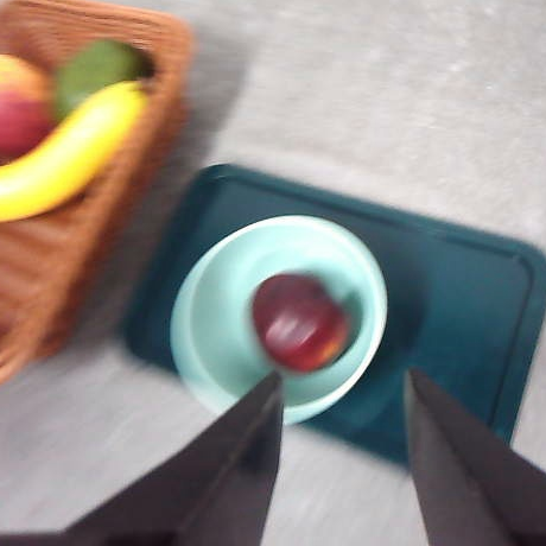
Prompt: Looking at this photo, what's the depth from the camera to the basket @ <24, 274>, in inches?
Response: 15.9 inches

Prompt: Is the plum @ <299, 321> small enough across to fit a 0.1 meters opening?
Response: yes

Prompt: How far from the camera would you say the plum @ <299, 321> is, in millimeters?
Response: 298 millimeters

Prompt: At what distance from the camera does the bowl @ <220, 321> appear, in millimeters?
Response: 333 millimeters

